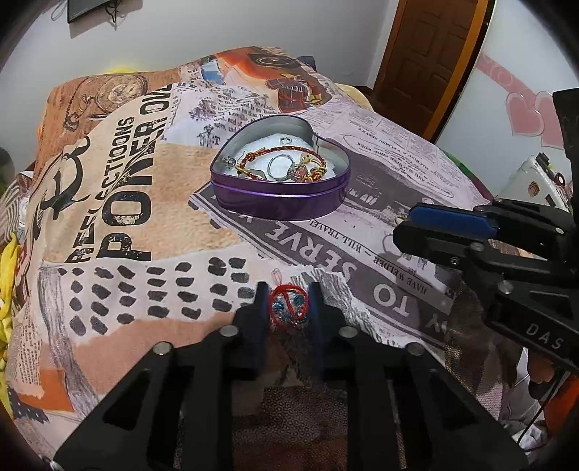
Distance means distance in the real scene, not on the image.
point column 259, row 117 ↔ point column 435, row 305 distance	26.6 centimeters
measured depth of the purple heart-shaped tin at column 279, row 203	14.6 centimeters
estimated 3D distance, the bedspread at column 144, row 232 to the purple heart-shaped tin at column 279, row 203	9.8 centimeters
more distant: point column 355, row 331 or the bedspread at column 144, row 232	the bedspread at column 144, row 232
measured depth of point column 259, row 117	24.7 centimeters
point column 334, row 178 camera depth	14.0 centimeters
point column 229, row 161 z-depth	15.7 centimeters
